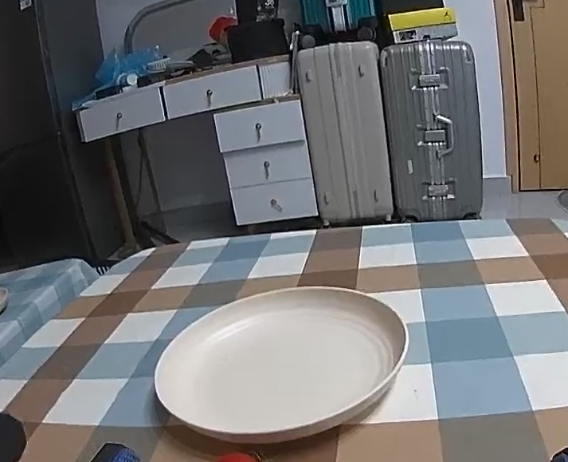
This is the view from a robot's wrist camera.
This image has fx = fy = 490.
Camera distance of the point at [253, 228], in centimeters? 210 cm
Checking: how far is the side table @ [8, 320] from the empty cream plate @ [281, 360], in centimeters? 73 cm
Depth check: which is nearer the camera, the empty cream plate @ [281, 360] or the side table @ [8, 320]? the empty cream plate
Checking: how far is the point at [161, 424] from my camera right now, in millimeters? 341 mm
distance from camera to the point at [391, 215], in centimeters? 192 cm
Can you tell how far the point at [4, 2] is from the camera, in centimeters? 186 cm
